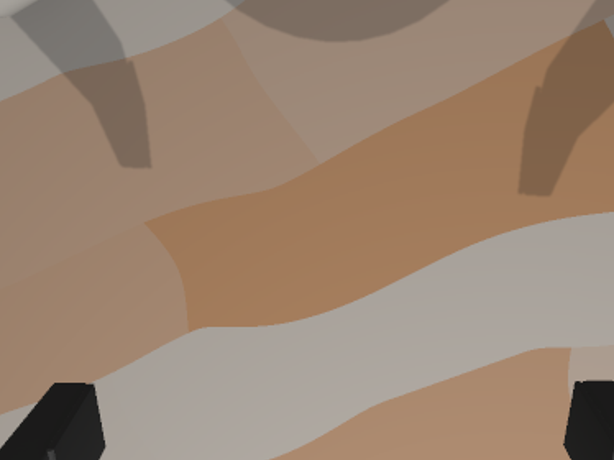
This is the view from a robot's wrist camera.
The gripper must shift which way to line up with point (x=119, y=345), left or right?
I'm going with left.
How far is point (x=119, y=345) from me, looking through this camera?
I'd estimate 21.9 cm.
